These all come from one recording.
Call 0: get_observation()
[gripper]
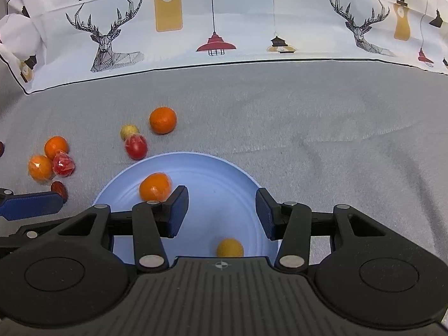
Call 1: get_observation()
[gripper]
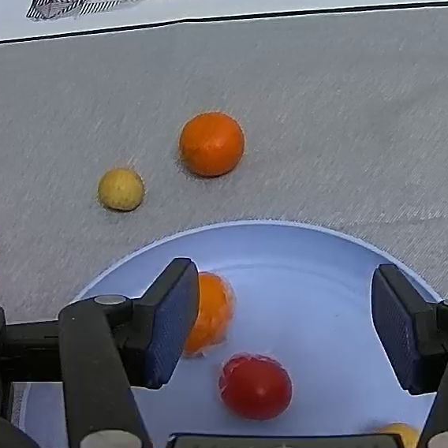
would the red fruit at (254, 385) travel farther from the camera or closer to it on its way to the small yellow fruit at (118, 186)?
farther
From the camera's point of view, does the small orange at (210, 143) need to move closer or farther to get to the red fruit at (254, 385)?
closer
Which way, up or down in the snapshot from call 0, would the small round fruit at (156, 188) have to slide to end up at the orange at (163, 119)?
up
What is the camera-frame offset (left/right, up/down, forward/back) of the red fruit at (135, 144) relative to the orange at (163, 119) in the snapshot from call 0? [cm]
3.3 cm to the left, then 3.5 cm down, then 2.4 cm back
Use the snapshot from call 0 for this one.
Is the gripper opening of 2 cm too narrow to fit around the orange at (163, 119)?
yes
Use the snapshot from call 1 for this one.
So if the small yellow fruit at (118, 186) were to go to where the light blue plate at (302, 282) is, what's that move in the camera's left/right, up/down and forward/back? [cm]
10.6 cm to the right, then 4.4 cm down, then 4.7 cm back
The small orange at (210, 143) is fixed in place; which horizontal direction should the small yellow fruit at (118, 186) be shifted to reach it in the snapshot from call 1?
right
